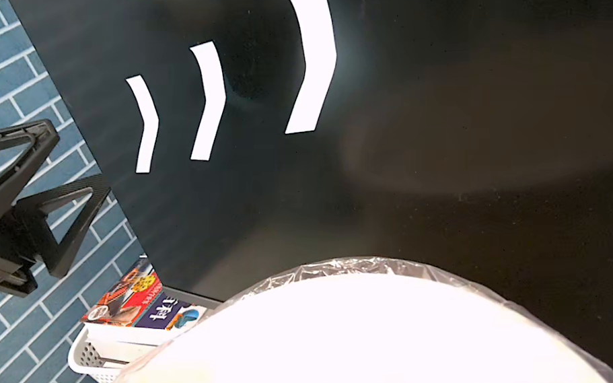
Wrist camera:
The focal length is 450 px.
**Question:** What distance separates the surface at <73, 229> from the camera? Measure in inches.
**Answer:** 12.5

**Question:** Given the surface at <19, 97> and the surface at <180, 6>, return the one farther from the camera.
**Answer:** surface at <19, 97>

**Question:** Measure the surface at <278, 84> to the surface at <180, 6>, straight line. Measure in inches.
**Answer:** 3.2

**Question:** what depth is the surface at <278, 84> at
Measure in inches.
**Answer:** 11.5

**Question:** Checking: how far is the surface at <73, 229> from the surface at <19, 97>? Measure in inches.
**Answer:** 20.8

